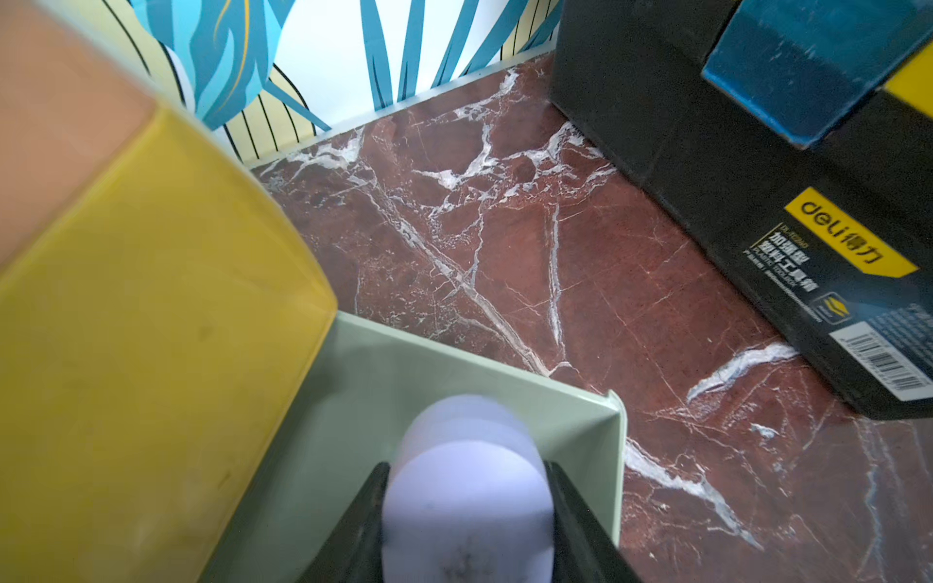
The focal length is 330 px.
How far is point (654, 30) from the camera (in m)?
0.20
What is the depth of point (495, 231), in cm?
26.0
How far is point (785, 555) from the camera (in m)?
0.17
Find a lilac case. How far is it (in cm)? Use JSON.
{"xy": [464, 520], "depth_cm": 7.3}
